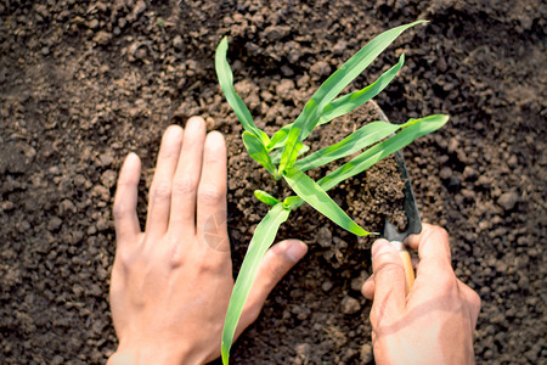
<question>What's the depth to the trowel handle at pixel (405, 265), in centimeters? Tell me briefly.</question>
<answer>49.2 centimetres.</answer>
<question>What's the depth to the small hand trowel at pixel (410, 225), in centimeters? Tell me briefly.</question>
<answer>51.2 centimetres.</answer>
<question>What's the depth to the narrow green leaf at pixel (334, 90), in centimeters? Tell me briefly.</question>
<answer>46.4 centimetres.</answer>
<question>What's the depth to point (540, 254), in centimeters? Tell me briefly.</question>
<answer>57.1 centimetres.</answer>
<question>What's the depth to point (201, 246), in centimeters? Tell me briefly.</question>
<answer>54.7 centimetres.</answer>
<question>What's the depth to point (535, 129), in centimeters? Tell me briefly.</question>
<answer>57.8 centimetres.</answer>
